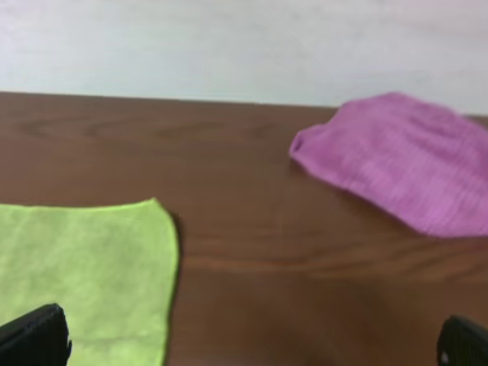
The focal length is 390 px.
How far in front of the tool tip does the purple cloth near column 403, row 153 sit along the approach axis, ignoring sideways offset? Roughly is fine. Close to 0.39 metres.
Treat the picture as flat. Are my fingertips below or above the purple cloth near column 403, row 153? In the picture, the fingertips are below the purple cloth near column 403, row 153.
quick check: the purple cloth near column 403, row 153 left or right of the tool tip Confirmed: right.
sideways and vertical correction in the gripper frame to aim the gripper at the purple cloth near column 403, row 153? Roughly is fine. Shift 0.19 metres right and 0.07 metres down.
